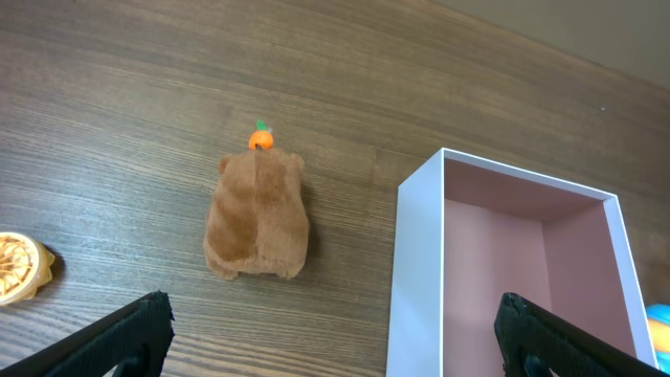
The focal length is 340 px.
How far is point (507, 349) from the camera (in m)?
0.09
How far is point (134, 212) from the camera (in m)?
0.30
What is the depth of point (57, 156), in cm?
29.8
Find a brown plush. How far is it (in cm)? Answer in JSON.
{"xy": [257, 234], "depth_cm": 23.5}
